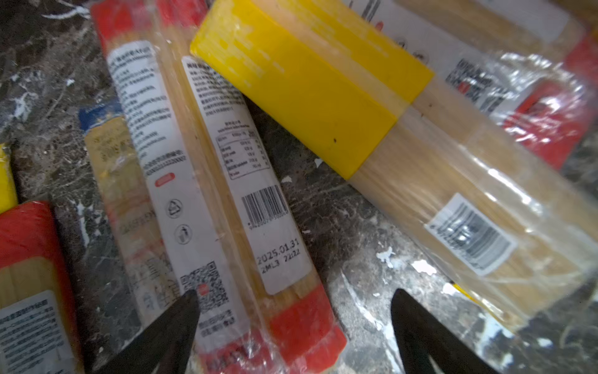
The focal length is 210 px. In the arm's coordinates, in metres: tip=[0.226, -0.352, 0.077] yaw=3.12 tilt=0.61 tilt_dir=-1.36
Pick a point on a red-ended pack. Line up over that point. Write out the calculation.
Red-ended pack: at (226, 194)
Going straight down, the gripper lands at: (300, 276)
Offset right in the picture ≈ -0.045 m
Offset up in the picture ≈ 0.048 m
Picture right, in the arm's axes = (cos(yaw), sin(yaw)) = (cos(3.12), sin(3.12)) = (-1.000, 0.022)
Picture up, in the arm's axes = (-sin(yaw), cos(yaw)) = (-0.022, -1.000)
Move = offset right * picture right + offset up * picture up = -0.045 * (-1.000, 0.022) + 0.048 * (-0.022, -1.000) = (0.044, -0.049) m
Target = tip + move = (0.226, -0.352) + (0.044, -0.049) = (0.270, -0.401) m
Length of the move = sqrt(0.044^2 + (-0.049)^2) = 0.066 m
Lined up to begin with (within 0.02 m)? 0.066 >= 0.02, so no
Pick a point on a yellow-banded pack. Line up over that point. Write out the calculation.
Yellow-banded pack: at (307, 97)
Going straight down, the gripper lands at: (300, 276)
Offset right in the picture ≈ 0.007 m
Offset up in the picture ≈ 0.104 m
Picture right, in the arm's axes = (cos(yaw), sin(yaw)) = (cos(3.12), sin(3.12)) = (-1.000, 0.022)
Picture up, in the arm's axes = (-sin(yaw), cos(yaw)) = (-0.022, -1.000)
Move = offset right * picture right + offset up * picture up = 0.007 * (-1.000, 0.022) + 0.104 * (-0.022, -1.000) = (-0.009, -0.104) m
Target = tip + move = (0.226, -0.352) + (-0.009, -0.104) = (0.217, -0.456) m
Length of the move = sqrt((-0.009)^2 + (-0.104)^2) = 0.104 m
Lined up to begin with (within 0.02 m)? 0.104 >= 0.02, so no
